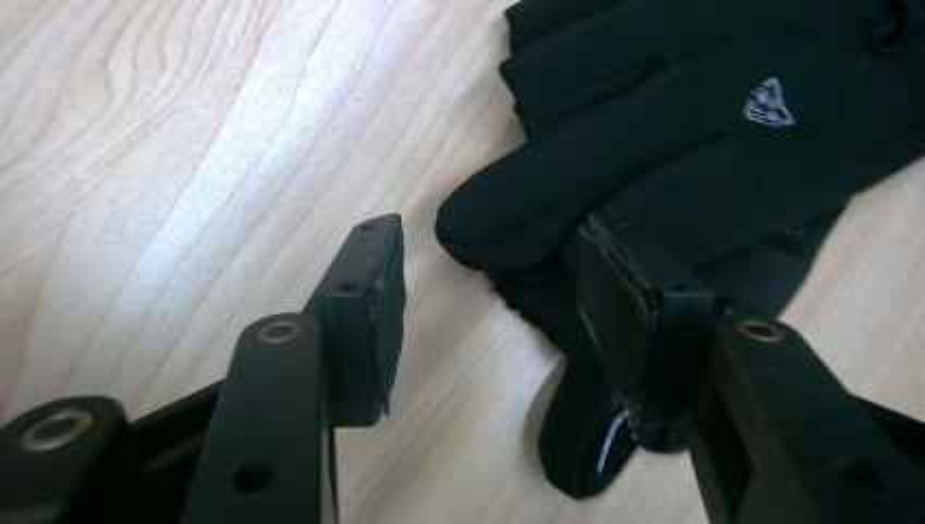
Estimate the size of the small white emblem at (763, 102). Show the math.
Actual span ≈ 1.2 cm
Opposite edges: (757, 87), (773, 126)
Span in pixels = √((773 - 757)² + (126 - 87)²) = 42 px
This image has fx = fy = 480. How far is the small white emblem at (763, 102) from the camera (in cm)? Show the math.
Depth = focal length · actual span / span in pixels = 480 · 1.2 / 42 = 13.7 cm
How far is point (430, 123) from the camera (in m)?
0.152
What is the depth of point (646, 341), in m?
0.078
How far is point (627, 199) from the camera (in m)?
0.132
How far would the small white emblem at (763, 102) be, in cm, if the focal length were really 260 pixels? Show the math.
Depth = focal length · actual span / span in pixels = 260 · 1.2 / 42 = 7.4 cm
